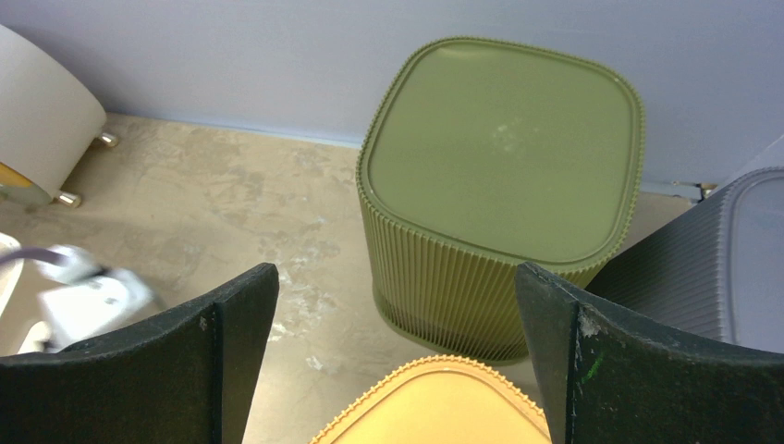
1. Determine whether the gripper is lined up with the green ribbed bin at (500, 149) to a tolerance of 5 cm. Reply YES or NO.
NO
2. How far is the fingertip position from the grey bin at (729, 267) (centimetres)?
23.2
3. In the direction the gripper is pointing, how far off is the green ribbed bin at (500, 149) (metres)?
0.150
